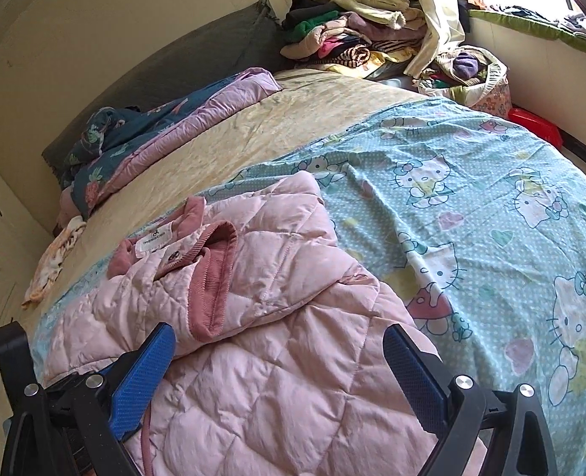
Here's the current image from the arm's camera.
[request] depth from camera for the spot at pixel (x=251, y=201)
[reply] 0.334 m
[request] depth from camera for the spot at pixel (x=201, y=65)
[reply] 1.463 m
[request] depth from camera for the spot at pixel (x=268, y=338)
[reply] 0.218 m
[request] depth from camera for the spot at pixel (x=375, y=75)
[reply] 1.251 m
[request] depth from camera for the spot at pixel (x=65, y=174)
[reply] 1.174 m
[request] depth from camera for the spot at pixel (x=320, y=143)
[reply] 0.511 m
